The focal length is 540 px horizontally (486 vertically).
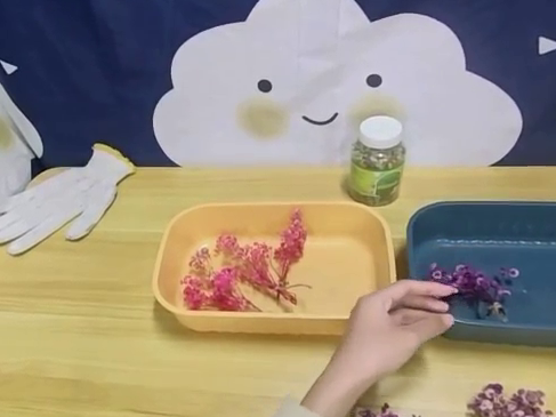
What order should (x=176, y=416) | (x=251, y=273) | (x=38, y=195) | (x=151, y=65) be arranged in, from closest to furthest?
1. (x=176, y=416)
2. (x=251, y=273)
3. (x=151, y=65)
4. (x=38, y=195)

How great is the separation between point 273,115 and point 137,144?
7.77 inches

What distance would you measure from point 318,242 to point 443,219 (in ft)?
0.47

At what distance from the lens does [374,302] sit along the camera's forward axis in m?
0.45

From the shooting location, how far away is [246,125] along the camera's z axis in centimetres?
71.9

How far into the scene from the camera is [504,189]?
2.186ft

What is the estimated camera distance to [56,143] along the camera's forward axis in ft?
2.43

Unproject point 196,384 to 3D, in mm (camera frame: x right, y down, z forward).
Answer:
(-83, 199, 533)

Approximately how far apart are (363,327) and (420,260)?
212mm

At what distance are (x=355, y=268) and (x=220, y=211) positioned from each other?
173 mm

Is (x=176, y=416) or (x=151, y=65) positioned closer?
(x=176, y=416)

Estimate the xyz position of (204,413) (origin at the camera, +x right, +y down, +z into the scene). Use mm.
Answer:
(-72, 223, 513)

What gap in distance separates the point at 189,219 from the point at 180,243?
0.03 metres

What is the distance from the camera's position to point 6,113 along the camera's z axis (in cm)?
73.5

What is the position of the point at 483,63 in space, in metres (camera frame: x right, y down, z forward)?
(0.229, -0.181, 0.636)

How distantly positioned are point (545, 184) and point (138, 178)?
20.44 inches

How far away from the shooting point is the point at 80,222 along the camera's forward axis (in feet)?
2.27

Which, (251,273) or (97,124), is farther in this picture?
(97,124)

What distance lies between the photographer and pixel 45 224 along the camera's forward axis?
2.241ft

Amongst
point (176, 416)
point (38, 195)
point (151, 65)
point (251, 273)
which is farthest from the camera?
point (38, 195)

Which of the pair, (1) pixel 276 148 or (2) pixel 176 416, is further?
(1) pixel 276 148

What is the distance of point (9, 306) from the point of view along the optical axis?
0.60 metres

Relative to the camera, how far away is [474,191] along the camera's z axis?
66.6 centimetres
